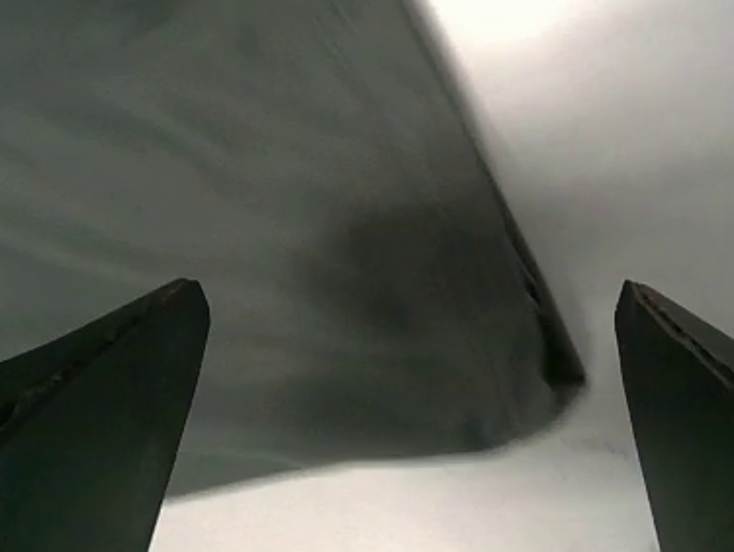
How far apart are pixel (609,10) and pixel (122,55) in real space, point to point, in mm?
Roughly 117mm.
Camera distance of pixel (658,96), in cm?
15.5cm, roughly.
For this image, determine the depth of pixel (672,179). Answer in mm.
162mm or so.
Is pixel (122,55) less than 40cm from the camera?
yep
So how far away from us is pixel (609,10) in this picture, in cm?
Maybe 15.1cm.
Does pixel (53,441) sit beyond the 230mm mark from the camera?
nope
